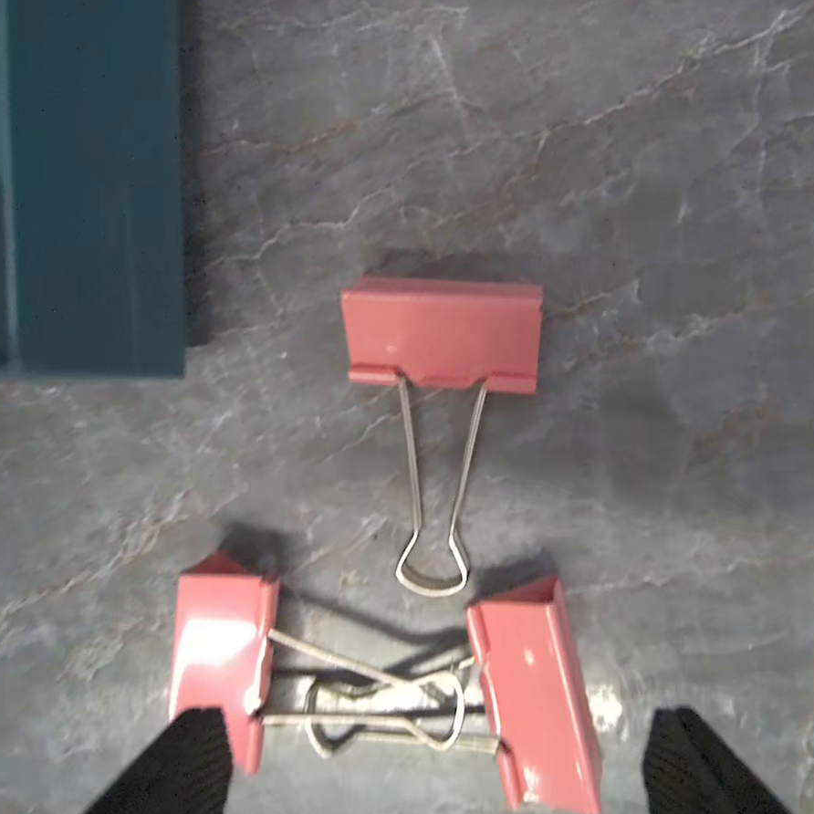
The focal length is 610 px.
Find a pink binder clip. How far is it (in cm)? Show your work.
Position in the image: (429, 332)
Endpoints: (425, 595), (443, 281)
Size in the image = √((443 - 425)² + (595 - 281)²) = 315 px
True size ≈ 8.1 cm
Depth = focal length × true size / size in the image = 610 × 8.1 / 315 = 15.7 cm
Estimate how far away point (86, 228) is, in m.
0.128
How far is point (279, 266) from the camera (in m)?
0.174
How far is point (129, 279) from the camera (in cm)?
14.0
